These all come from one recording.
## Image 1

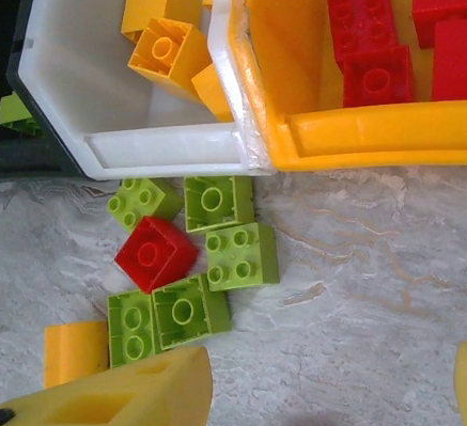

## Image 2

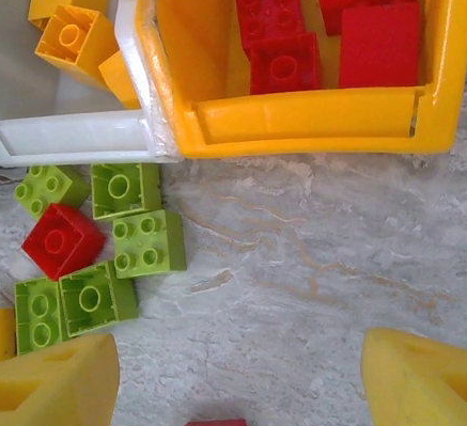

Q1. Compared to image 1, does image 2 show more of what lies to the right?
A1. Yes

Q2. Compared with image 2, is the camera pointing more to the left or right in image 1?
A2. Left

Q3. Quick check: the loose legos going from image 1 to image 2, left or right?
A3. Left

